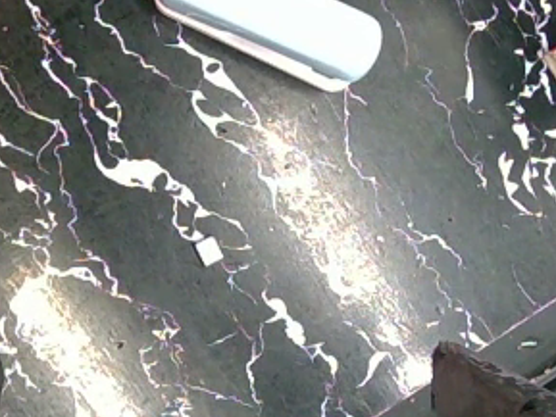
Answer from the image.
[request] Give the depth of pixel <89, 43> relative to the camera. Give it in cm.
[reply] Roughly 36.2cm.
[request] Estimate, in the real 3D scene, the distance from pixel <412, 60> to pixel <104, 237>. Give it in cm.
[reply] Roughly 18.0cm.
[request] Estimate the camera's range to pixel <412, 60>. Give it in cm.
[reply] Roughly 39.4cm.
